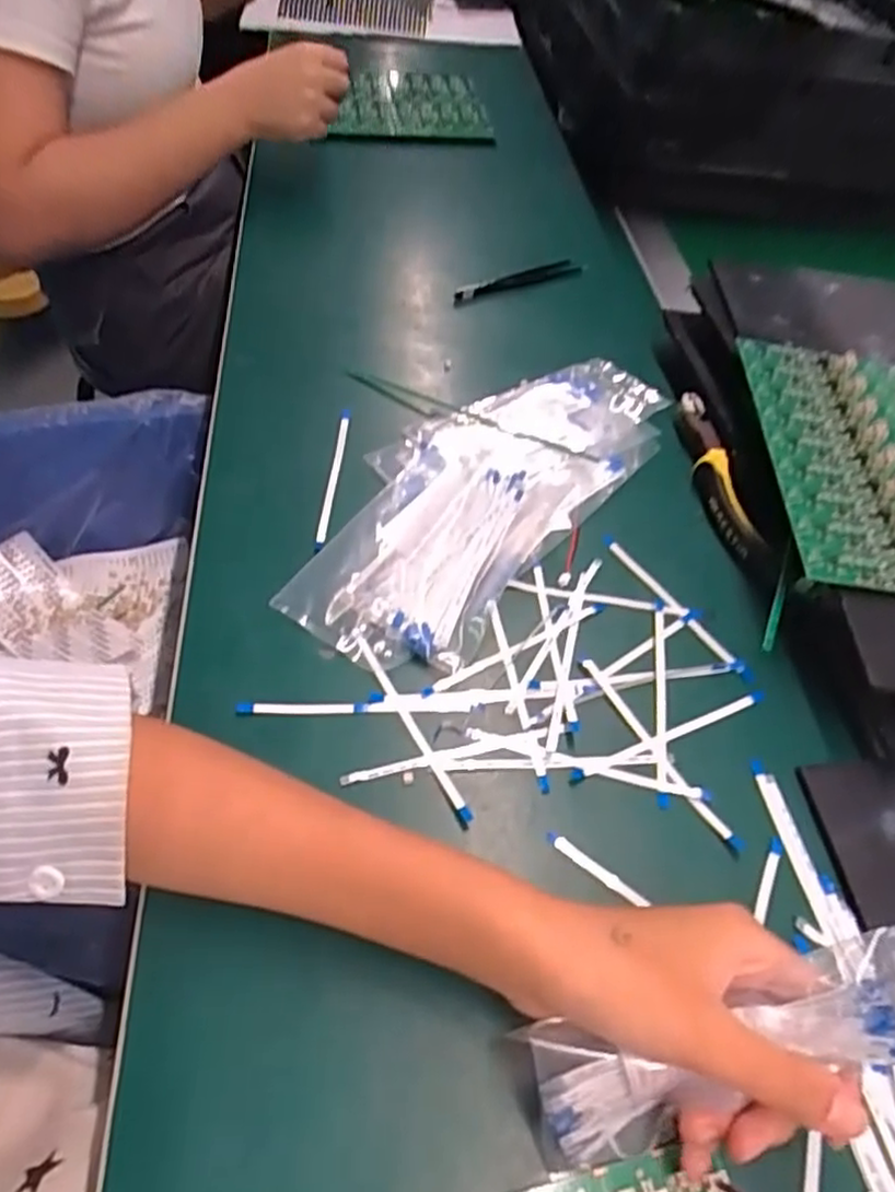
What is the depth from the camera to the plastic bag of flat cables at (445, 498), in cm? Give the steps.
Edges: (597, 359), (337, 652)
Real size across the line of sight: about 23.9 cm
Size in pixels = sqrt((597 - 337)^2 + (652 - 359)^2) = 392 px
Focal length: about 750 px
Depth = focal length * real size / size in pixels = 750 * 23.9 / 392 = 45.7 cm
